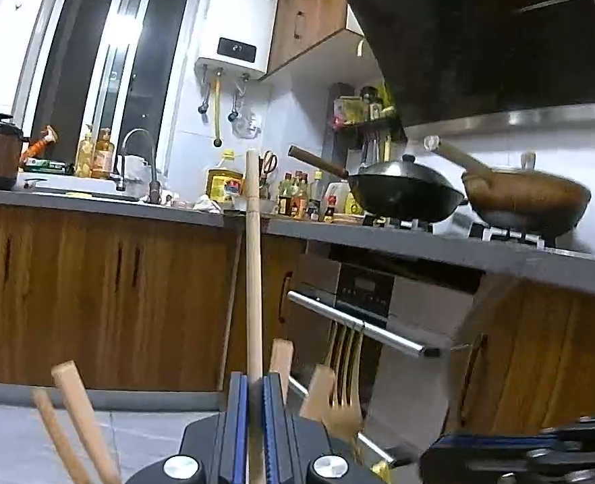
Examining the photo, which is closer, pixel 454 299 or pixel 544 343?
pixel 544 343

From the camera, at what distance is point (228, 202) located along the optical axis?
186.0 centimetres

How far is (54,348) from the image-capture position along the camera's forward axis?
1255mm

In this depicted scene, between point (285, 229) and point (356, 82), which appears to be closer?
point (285, 229)

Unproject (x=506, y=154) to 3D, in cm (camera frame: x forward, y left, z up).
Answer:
(119.9, -67.3, 29.3)

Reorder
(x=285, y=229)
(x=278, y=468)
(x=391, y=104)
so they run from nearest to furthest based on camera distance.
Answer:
(x=278, y=468) → (x=285, y=229) → (x=391, y=104)

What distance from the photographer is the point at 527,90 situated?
40.26 inches

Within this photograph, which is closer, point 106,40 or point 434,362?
point 434,362

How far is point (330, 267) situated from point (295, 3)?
1.47 metres

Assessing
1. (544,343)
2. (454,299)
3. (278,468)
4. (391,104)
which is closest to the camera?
(278,468)

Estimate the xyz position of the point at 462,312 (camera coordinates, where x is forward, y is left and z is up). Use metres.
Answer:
(0.625, -0.267, -0.107)

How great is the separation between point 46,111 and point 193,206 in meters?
1.04

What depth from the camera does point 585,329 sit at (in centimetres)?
43.1

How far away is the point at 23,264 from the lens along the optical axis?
118.9 centimetres

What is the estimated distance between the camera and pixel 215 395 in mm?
1561

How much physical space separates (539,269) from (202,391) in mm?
1377

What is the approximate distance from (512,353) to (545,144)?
0.83 meters

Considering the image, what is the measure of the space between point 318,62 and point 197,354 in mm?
1342

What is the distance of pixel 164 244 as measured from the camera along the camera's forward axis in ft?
4.68

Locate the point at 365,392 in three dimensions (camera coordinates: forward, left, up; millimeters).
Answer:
(809, -145, -305)

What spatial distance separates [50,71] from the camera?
68.64 inches

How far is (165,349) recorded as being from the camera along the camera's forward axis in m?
1.45

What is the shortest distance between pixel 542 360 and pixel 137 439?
125.6 centimetres
